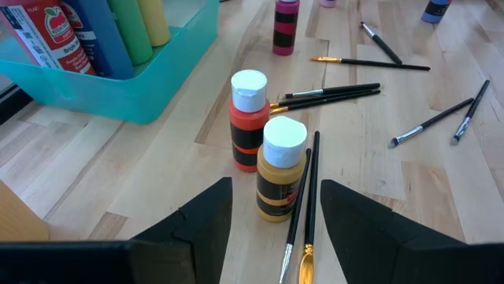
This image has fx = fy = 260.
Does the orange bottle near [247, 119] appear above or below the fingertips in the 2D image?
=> Above
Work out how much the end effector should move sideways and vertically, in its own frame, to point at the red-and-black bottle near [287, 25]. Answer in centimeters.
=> 3.6 centimeters right; 9.1 centimeters up
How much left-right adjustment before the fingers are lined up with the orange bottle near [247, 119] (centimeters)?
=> 1.6 centimeters left
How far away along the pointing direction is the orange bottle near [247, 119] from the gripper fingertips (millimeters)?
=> 103 millimeters
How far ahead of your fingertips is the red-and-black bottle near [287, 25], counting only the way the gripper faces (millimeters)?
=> 308 millimeters
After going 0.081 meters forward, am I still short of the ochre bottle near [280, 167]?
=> No
